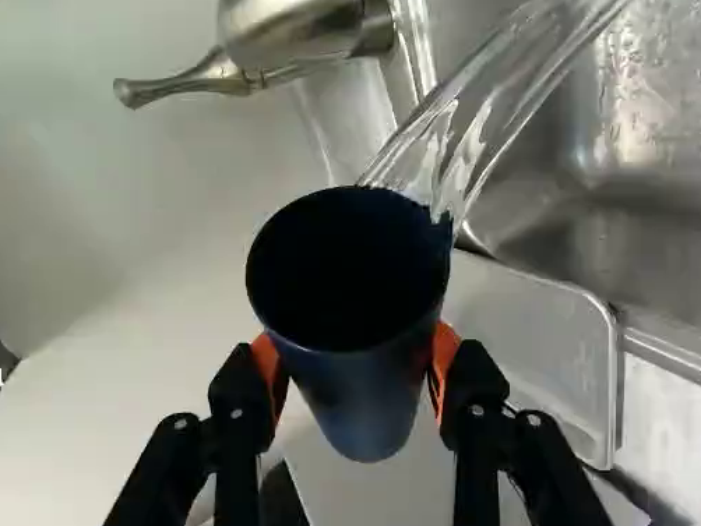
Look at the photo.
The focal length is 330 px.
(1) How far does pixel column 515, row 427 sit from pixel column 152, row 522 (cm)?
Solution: 12.0
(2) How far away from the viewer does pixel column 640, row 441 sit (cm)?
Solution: 31.6
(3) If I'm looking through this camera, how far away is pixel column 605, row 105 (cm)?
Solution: 38.8
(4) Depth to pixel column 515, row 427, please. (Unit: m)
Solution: 0.120
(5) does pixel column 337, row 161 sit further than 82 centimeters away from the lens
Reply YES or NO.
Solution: NO
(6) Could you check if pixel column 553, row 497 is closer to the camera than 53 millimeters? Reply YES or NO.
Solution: NO
